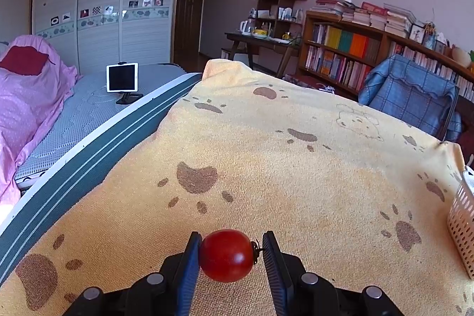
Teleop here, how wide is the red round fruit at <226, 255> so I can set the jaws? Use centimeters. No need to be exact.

3 centimeters

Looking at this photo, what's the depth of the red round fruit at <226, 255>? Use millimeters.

102 millimeters

